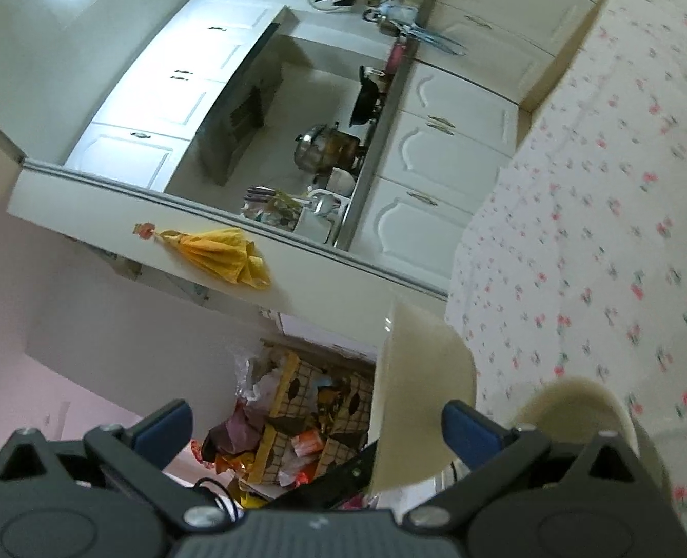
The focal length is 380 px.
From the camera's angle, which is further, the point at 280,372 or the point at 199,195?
the point at 199,195

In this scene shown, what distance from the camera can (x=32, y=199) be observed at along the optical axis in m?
1.013

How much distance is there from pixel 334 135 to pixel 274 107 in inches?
22.11

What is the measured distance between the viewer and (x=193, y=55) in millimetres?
1639

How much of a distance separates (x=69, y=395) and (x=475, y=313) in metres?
2.378

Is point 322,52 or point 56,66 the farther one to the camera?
point 322,52

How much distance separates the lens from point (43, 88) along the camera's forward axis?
1.077 meters

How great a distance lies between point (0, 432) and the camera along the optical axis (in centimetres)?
126.2

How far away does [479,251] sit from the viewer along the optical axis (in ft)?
1.585

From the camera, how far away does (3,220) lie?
1.113m

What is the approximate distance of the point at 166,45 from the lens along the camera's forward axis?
1653 mm

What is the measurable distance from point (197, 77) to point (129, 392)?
5.020 ft

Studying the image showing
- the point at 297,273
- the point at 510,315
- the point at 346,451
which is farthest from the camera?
the point at 346,451

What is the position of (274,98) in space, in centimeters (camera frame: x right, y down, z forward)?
(-37.2, -103.0, 199.3)

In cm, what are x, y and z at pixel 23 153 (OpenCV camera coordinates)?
(-119.7, -52.1, 103.6)

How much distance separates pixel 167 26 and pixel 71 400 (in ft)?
7.555

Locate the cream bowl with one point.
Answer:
(418,407)

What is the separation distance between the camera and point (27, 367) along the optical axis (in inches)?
57.93
